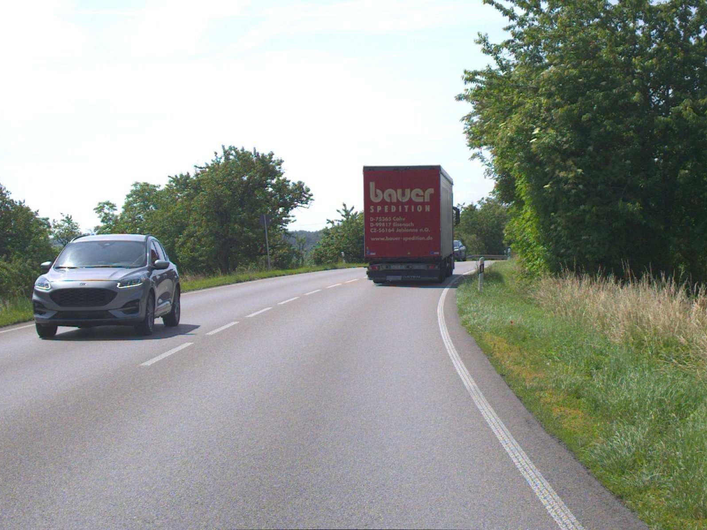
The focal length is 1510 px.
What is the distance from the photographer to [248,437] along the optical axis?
11.6 m

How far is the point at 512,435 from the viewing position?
11.8 m

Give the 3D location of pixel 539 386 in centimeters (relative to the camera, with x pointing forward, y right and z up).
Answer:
(1529, 187, -122)

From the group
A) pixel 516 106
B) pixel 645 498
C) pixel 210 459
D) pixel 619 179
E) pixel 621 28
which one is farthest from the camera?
pixel 516 106

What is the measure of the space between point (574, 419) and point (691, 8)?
23.6 m

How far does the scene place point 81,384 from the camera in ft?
51.6

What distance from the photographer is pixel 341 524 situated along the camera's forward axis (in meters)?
8.10

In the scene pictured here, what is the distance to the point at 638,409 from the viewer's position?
1305 centimetres

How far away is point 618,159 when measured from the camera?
115ft

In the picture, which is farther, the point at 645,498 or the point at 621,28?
the point at 621,28

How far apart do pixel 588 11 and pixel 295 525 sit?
99.9 feet

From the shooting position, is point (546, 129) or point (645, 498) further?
point (546, 129)

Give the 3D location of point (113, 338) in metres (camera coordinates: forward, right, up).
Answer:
(23.08, -3.65, -1.11)

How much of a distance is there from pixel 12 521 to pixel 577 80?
2907 centimetres

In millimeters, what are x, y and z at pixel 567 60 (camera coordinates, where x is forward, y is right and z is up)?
(35133, 4968, 4709)

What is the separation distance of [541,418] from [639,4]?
953 inches

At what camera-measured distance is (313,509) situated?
339 inches

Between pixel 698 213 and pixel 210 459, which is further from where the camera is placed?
pixel 698 213

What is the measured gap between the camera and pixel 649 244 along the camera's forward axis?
35.5m

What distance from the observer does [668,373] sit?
49.3ft

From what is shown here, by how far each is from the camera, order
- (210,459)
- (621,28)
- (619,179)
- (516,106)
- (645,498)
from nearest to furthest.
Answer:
(645,498) → (210,459) → (621,28) → (619,179) → (516,106)

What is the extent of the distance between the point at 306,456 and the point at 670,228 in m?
24.9

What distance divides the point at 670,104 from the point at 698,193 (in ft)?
7.05
